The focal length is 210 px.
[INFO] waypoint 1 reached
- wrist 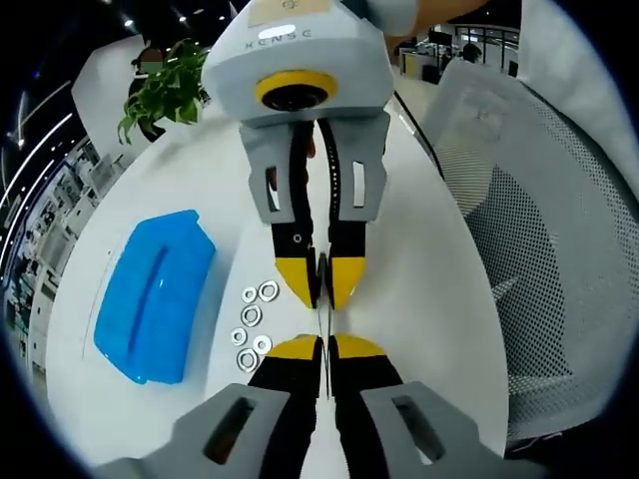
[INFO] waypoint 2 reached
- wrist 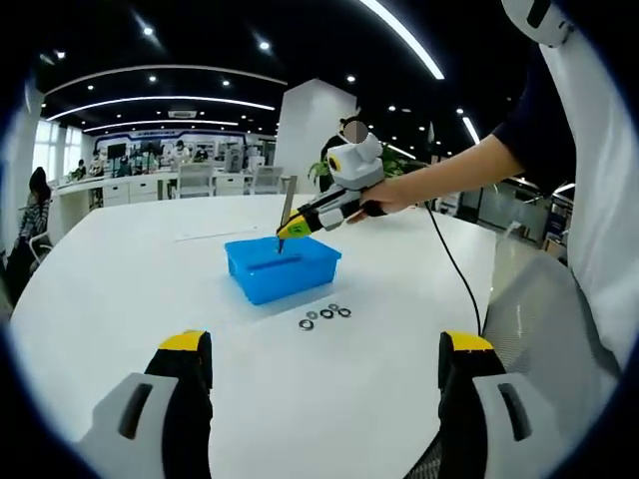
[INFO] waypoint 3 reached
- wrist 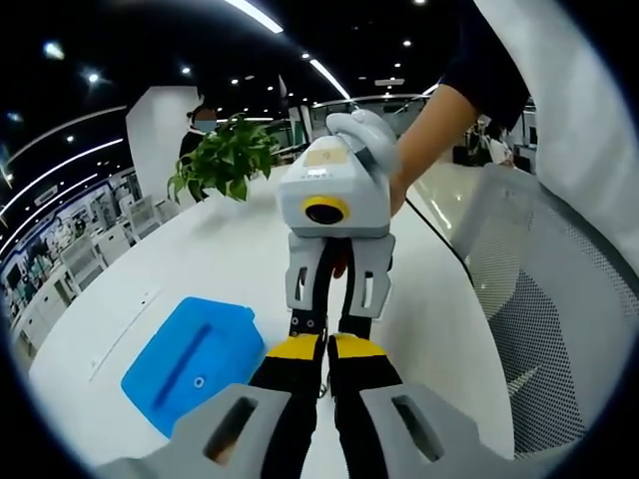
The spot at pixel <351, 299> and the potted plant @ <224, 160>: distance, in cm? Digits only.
54.6

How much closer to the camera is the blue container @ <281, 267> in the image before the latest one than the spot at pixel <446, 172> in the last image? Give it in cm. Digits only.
354.2

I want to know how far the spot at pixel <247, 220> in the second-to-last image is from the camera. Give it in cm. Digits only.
64.0

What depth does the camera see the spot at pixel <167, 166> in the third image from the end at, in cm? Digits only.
43.4

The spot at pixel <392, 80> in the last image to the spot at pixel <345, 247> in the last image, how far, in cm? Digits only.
598.3

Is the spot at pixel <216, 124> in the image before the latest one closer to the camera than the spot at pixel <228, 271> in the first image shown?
Nope.

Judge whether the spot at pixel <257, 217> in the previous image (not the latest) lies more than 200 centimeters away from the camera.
Nope.

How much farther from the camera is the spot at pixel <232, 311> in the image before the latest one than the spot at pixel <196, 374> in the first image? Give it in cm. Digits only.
12.0

